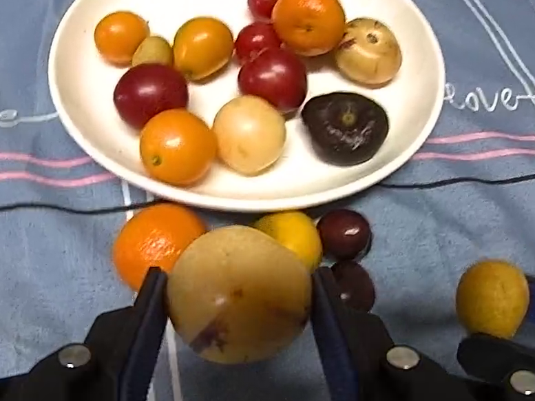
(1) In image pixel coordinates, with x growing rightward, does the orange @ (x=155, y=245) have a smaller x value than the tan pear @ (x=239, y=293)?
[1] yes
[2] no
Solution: 1
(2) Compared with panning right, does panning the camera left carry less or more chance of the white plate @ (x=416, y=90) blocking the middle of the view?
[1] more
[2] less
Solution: 2
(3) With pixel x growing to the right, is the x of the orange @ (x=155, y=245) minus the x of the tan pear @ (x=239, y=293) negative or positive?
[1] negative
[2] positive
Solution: 1
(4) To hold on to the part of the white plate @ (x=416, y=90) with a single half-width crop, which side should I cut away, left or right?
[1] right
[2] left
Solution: 2
